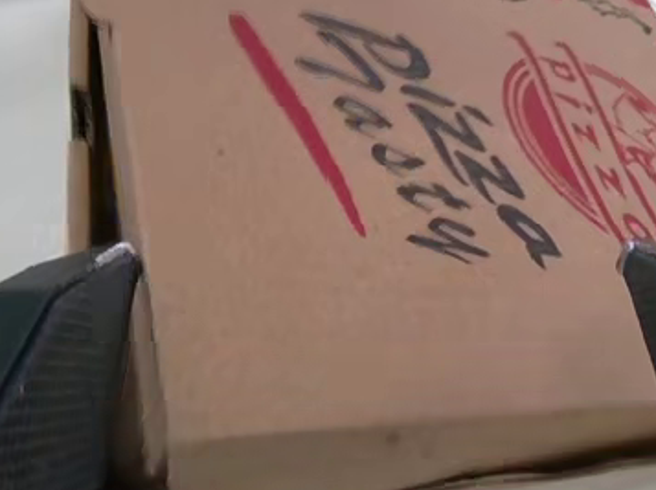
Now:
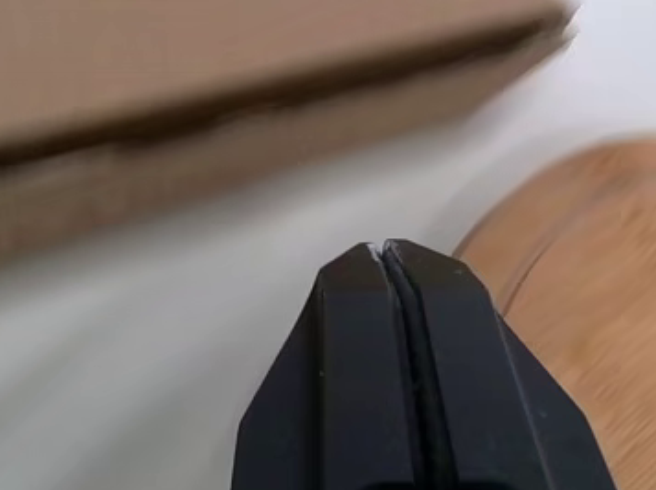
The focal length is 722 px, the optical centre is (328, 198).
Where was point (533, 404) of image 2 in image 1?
on the gripper
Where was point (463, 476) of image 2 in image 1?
on the gripper
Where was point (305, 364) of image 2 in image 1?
on the gripper
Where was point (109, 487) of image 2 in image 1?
out of view
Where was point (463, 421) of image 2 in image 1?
on the gripper
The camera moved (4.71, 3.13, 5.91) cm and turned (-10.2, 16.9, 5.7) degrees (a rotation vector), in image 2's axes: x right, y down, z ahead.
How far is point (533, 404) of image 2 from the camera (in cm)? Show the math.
Same point in image 1: it moves with the camera, so can't triangulate
Estimated depth: about 6.6 cm
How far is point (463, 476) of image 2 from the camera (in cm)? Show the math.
Same point in image 1: it moves with the camera, so can't triangulate
Estimated depth: about 5.8 cm
